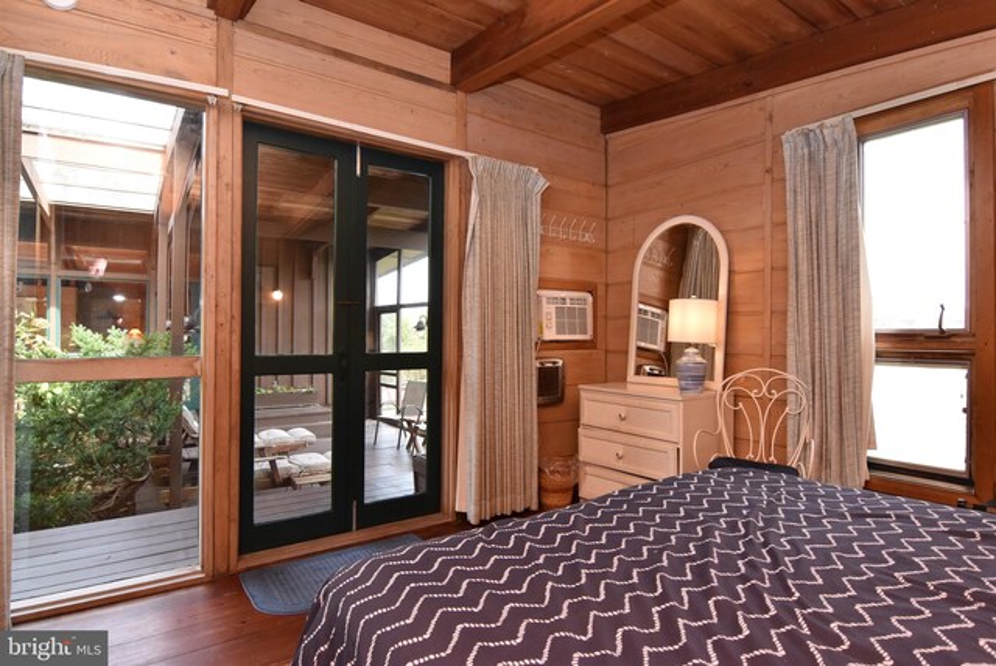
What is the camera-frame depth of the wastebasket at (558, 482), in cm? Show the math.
Edge pixels: (558, 456), (558, 508)
Real size across the line of sight: about 33.1 cm
Size in pixels = 508 - 456 = 52 px
Focal length: about 570 px
Depth = focal length * real size / size in pixels = 570 * 33.1 / 52 = 362.8 cm
